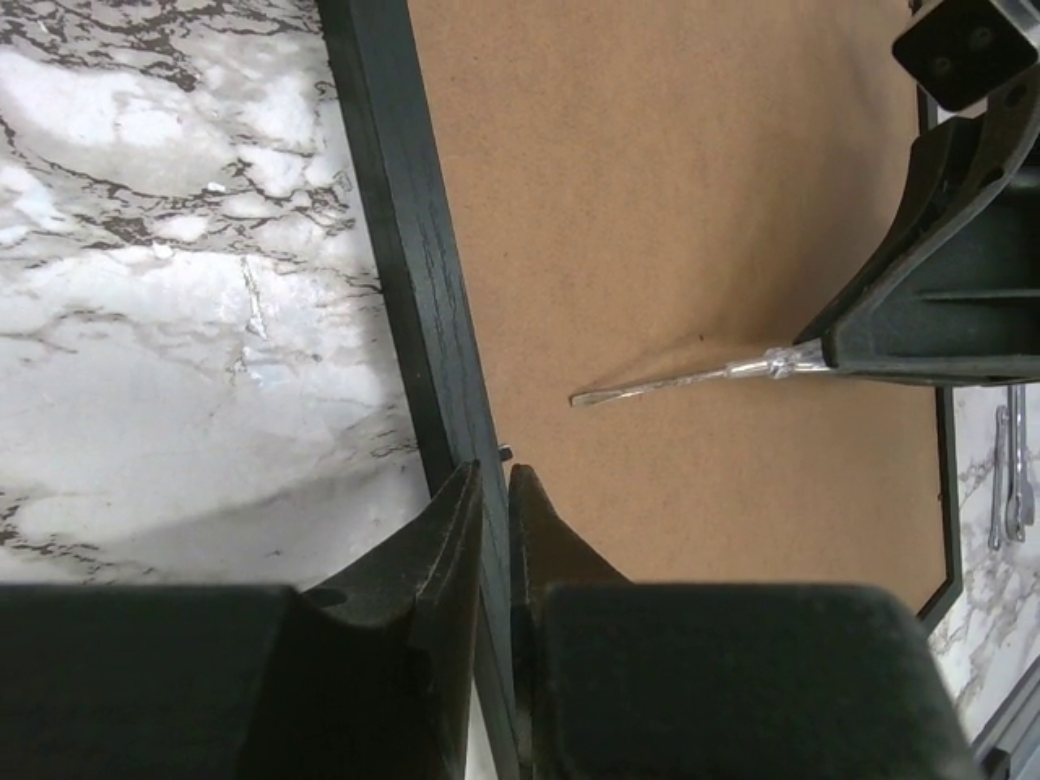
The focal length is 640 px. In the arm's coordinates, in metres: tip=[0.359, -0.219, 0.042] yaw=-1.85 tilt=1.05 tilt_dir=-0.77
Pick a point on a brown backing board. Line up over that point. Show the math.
Brown backing board: at (673, 171)
Going straight down, the gripper lands at: (439, 469)
Error right in the image ≈ 0.083 m
Error up in the image ≈ 0.095 m
Image right, in the arm's axes = (cos(yaw), sin(yaw)) = (cos(-1.85), sin(-1.85)) = (-0.276, -0.961)
Image up, in the arm's axes = (-sin(yaw), cos(yaw)) = (0.961, -0.276)
Move = error right * image right + error up * image up = 0.083 * (-0.276, -0.961) + 0.095 * (0.961, -0.276) = (0.068, -0.106) m
Goal = tip + move = (0.359, -0.219) + (0.068, -0.106) = (0.427, -0.325) m
Length of the move = sqrt(0.068^2 + (-0.106)^2) = 0.126 m
Lined up before the move (within 0.02 m)? 0.126 >= 0.02, so no
